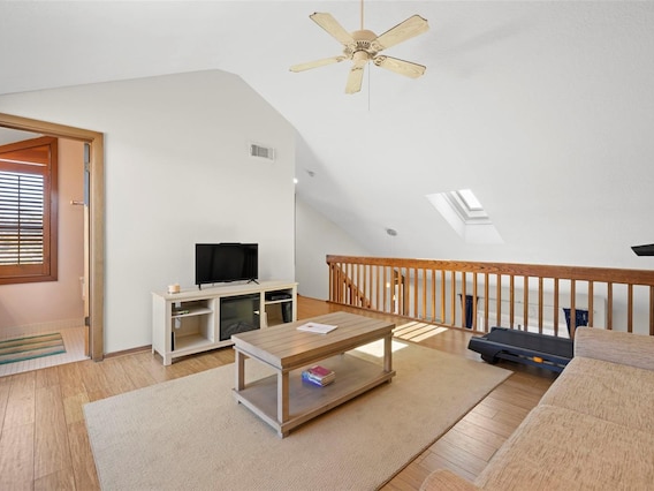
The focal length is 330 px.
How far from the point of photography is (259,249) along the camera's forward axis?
4329mm

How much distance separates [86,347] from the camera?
3273mm

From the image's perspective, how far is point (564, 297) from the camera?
5.30 meters

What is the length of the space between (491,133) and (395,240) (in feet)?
11.0

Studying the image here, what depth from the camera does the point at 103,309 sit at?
3172mm

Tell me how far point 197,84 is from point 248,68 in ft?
1.99

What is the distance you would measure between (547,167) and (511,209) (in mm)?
877

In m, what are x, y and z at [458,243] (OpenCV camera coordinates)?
(2.30, -0.03, 5.60)

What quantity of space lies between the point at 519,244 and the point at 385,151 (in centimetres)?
249

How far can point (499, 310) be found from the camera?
367cm

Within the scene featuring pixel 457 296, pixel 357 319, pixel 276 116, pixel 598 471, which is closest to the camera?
pixel 598 471

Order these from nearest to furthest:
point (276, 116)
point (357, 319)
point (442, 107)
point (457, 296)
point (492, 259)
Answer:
1. point (357, 319)
2. point (442, 107)
3. point (276, 116)
4. point (492, 259)
5. point (457, 296)

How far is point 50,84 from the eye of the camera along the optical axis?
8.94 feet

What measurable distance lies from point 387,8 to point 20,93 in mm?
3085

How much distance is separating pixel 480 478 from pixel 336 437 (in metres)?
1.11

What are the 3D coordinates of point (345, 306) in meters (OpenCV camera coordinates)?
(0.33, 1.02, 5.47)

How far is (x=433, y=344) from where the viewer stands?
3.54 metres

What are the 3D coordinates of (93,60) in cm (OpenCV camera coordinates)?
(-170, -135, 244)

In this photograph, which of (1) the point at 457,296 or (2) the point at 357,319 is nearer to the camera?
(2) the point at 357,319

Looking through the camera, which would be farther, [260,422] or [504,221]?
[504,221]

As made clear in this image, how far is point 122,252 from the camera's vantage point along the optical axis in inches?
129

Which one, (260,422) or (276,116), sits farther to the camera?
(276,116)

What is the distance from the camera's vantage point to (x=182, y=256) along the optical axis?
3660 mm
